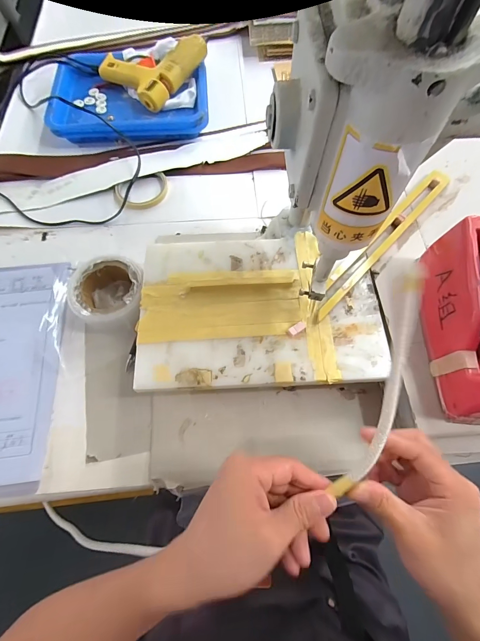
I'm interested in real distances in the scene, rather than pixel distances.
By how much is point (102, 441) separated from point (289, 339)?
260mm

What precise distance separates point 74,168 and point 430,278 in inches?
23.32

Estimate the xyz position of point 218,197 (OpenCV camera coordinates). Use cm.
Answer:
(-3.8, -21.1, 54.4)

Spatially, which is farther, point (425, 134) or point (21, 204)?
point (21, 204)

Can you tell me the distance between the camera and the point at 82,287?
426 millimetres

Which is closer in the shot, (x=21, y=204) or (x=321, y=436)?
(x=321, y=436)

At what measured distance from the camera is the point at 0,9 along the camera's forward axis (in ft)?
5.224

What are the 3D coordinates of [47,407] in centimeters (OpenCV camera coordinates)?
(-24.6, 11.1, 40.5)

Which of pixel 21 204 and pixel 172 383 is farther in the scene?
pixel 21 204

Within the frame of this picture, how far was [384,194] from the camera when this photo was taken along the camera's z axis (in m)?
0.208

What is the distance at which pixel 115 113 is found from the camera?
0.590 metres

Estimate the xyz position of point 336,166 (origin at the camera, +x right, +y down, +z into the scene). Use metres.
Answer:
(0.064, -0.101, 0.208)

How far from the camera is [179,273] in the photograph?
41.4 cm

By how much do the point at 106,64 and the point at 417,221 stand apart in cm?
62.4

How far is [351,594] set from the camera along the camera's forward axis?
406mm

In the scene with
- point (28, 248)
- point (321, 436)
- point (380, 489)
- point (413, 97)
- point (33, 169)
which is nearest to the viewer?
point (413, 97)

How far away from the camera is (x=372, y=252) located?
1.388 ft

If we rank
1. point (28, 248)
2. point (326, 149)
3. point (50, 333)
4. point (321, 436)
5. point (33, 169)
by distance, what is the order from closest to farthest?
point (326, 149) < point (321, 436) < point (50, 333) < point (28, 248) < point (33, 169)

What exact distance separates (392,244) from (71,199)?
1.686ft

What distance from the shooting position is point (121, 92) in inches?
24.22

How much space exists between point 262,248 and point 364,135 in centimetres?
25.4

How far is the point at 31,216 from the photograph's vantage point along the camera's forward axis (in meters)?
0.516

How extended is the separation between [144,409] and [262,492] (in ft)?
0.722
